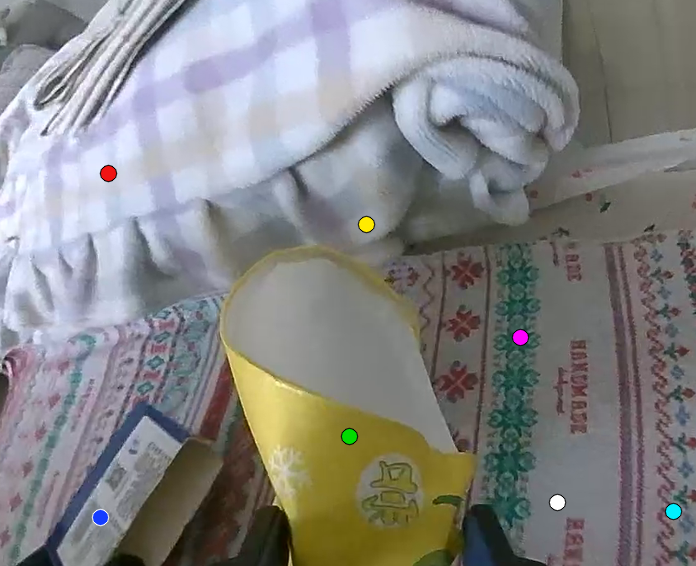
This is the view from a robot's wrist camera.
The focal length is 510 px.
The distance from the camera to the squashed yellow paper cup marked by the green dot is 10.5 centimeters.
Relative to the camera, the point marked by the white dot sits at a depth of 14.6 centimeters.
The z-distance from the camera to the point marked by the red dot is 24.9 centimeters.
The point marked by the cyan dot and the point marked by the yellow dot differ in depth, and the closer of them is the point marked by the cyan dot.
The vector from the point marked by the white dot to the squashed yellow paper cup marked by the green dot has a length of 8.9 centimeters.
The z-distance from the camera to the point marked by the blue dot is 18.3 centimeters.
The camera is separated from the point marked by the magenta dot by 19.5 centimeters.
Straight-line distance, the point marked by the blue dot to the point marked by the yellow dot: 17.1 centimeters.
